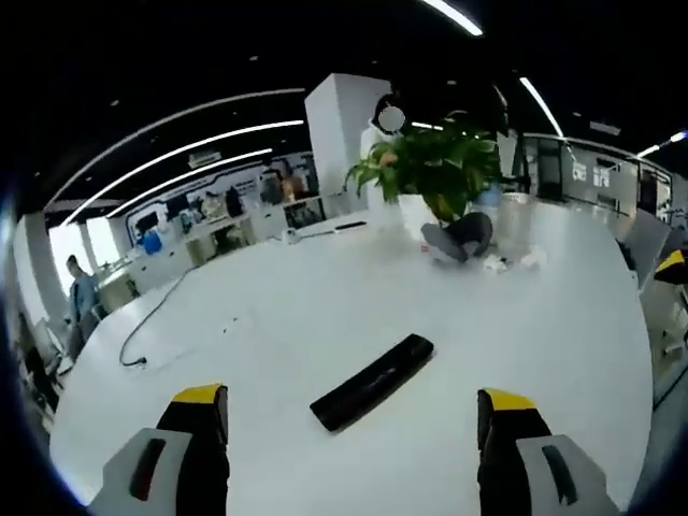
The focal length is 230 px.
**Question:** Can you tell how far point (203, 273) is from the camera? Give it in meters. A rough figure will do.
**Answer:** 0.69

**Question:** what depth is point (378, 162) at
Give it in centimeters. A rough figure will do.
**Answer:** 49

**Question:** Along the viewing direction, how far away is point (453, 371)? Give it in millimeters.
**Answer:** 214

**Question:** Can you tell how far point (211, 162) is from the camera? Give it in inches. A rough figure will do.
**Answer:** 129

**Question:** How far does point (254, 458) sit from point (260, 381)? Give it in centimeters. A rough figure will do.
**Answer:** 11

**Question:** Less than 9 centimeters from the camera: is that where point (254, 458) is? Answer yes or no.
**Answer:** no

